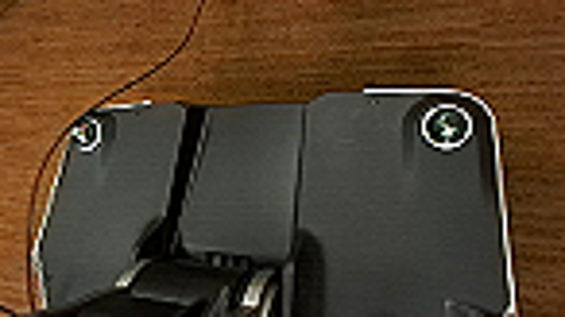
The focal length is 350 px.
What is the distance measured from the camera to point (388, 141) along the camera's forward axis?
43.7 centimetres

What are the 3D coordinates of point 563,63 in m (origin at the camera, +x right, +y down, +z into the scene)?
(0.509, -0.172, 0.633)

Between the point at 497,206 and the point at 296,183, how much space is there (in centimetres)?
24.1

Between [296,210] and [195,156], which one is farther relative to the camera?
[195,156]

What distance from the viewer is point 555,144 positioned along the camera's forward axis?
1.958ft

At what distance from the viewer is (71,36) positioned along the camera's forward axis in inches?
39.64

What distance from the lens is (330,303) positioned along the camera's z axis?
0.393 m

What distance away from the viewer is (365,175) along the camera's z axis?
0.432 meters

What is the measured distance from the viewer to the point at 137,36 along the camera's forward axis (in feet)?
3.048

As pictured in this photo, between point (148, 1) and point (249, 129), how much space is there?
0.636 metres

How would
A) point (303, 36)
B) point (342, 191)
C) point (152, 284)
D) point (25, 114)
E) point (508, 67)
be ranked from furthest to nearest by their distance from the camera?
point (25, 114) → point (303, 36) → point (508, 67) → point (342, 191) → point (152, 284)

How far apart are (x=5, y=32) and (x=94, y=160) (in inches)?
34.21

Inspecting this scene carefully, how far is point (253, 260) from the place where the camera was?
46.1 centimetres

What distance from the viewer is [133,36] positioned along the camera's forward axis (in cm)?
93.3

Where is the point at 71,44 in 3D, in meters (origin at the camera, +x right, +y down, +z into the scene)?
(-0.607, -0.330, 1.001)

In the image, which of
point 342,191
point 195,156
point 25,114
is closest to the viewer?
point 342,191

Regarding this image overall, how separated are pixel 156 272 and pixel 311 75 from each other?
0.535m

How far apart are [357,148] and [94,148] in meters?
0.418

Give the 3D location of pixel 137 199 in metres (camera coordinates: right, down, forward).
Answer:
(-0.214, 0.060, 0.516)

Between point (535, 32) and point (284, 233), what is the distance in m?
0.618

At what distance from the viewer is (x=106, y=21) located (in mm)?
976

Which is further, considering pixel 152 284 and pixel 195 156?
pixel 195 156

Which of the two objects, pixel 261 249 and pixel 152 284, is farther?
pixel 261 249
